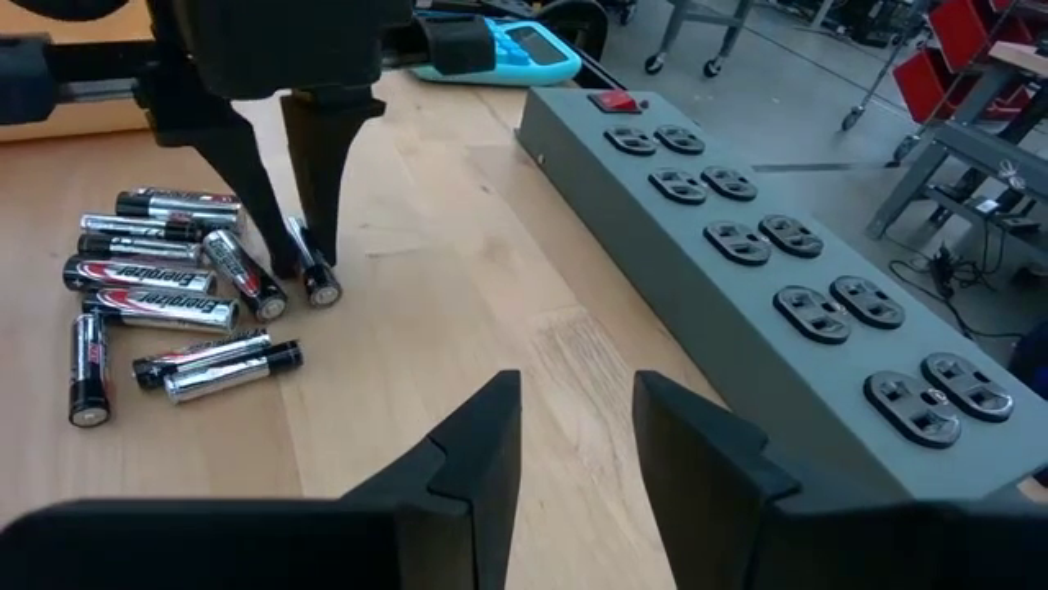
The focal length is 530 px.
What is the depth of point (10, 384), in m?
0.170
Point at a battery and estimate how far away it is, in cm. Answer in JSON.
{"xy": [264, 295], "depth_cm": 20.7}
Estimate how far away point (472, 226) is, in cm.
29.0
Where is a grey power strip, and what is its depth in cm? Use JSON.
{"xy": [860, 417], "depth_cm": 18.7}
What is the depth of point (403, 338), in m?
0.220
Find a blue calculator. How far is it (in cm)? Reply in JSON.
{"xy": [536, 59], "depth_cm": 45.2}
